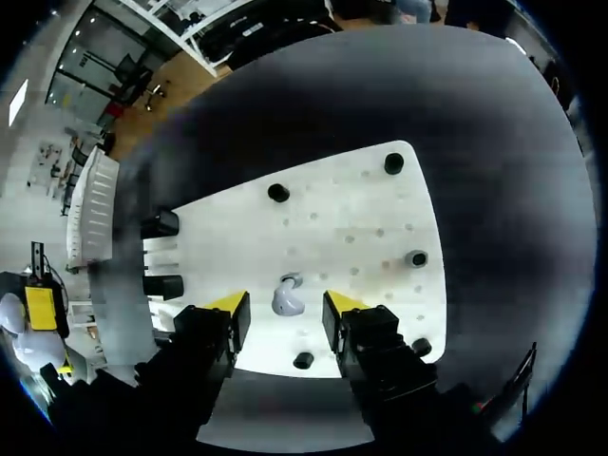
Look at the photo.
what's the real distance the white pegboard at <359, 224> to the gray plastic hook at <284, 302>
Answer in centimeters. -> 6.6 cm
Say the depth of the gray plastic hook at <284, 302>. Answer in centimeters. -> 9.8 cm
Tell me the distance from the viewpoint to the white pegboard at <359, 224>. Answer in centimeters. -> 12.3 cm
